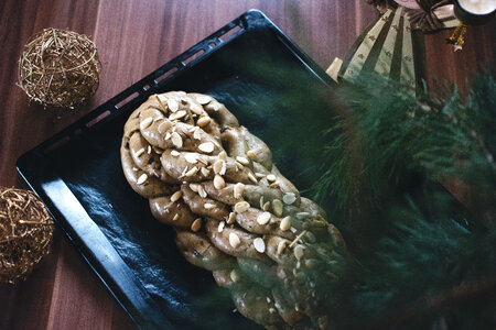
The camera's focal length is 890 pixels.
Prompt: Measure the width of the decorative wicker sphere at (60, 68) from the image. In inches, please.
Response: 4.1 in

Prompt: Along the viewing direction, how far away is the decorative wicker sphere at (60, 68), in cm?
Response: 111.7 cm

